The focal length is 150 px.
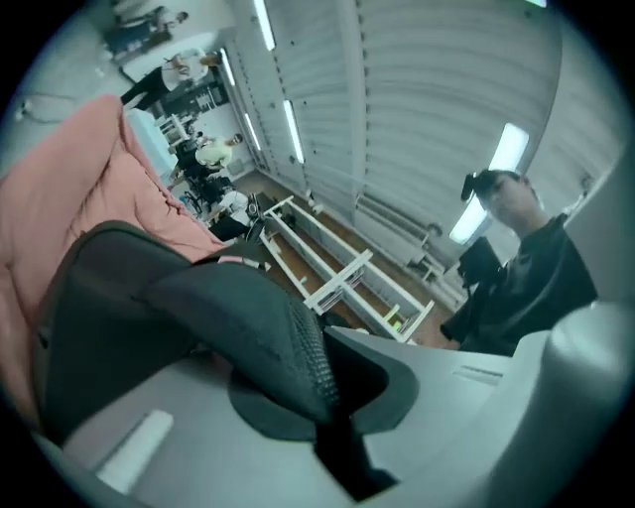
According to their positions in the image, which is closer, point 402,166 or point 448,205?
point 448,205

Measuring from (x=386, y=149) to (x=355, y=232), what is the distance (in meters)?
1.590

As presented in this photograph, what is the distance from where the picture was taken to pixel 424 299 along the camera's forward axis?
2088 millimetres

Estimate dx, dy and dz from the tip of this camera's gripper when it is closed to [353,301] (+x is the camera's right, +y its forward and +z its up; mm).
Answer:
(444, 1678, -537)

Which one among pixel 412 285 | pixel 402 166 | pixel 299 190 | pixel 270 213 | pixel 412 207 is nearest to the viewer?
pixel 402 166

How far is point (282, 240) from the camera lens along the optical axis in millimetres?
3195

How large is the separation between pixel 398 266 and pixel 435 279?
673mm

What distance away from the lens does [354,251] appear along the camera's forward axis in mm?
2012

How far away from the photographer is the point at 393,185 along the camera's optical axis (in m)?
1.987

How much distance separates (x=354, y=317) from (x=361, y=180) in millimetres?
2169

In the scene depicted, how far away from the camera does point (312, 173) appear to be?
3.533 meters

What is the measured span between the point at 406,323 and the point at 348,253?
1321mm

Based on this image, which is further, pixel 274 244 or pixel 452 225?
pixel 274 244

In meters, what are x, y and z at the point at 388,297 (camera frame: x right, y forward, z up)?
(0.988, 1.933, -0.607)

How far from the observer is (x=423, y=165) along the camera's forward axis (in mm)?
1431

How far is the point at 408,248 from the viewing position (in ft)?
6.808

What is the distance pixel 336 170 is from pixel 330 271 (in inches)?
78.09

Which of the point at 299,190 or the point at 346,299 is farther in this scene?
the point at 299,190

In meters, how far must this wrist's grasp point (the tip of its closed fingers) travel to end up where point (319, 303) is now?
2.276

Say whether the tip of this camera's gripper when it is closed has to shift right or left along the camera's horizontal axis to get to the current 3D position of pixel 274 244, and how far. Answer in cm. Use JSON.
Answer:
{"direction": "left", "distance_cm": 73.2}

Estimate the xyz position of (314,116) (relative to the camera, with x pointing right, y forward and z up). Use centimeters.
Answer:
(-5.8, 220.4, 252.5)

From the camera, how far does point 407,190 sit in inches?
72.83

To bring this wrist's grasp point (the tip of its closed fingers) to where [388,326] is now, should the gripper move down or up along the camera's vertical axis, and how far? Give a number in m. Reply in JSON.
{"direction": "down", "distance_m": 0.713}

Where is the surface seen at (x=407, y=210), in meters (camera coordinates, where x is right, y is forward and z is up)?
(1.370, 2.049, 0.651)

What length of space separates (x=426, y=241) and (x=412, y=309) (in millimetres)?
1136

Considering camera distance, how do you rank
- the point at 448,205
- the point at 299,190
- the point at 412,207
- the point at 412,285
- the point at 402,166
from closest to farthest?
the point at 448,205 < the point at 402,166 < the point at 412,207 < the point at 412,285 < the point at 299,190

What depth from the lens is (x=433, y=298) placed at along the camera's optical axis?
2060mm
